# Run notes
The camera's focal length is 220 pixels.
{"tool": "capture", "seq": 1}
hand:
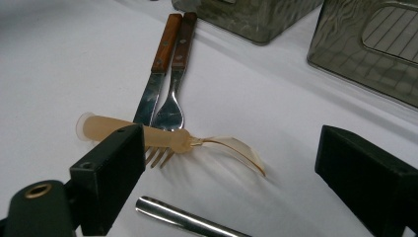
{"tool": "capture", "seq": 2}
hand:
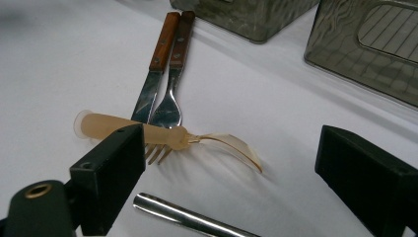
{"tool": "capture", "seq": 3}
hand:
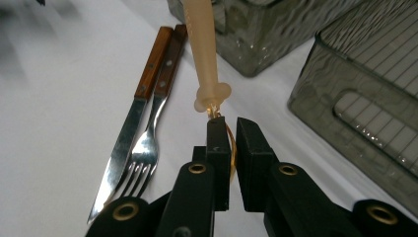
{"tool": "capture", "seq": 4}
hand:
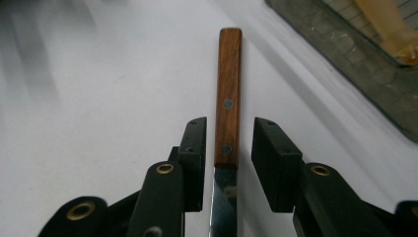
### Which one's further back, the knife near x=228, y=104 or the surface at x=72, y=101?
the surface at x=72, y=101

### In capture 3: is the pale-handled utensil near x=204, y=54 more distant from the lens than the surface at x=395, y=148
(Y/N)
N

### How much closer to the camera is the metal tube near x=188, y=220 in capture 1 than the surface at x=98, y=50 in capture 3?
12.6 centimetres

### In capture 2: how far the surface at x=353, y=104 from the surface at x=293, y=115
approximately 4.7 centimetres

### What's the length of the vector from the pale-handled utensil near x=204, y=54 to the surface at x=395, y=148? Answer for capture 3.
approximately 12.8 centimetres

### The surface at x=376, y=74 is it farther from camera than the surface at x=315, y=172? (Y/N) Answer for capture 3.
N

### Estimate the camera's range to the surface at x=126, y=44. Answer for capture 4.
approximately 17.4 centimetres

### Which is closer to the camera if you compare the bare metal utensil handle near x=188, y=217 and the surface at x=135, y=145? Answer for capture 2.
the surface at x=135, y=145

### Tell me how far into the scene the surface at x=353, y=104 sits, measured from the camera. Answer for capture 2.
approximately 16.0 centimetres

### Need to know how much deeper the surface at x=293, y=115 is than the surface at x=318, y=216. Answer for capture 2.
approximately 4.3 centimetres

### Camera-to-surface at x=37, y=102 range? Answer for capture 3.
approximately 21.0 centimetres

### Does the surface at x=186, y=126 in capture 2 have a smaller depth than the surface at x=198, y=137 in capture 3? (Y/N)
Y

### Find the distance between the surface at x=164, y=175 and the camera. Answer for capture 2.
approximately 13.5 centimetres

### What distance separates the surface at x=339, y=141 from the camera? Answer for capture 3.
approximately 16.4 centimetres

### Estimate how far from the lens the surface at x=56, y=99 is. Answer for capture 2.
approximately 18.7 centimetres

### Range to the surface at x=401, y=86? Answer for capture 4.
approximately 10.5 centimetres

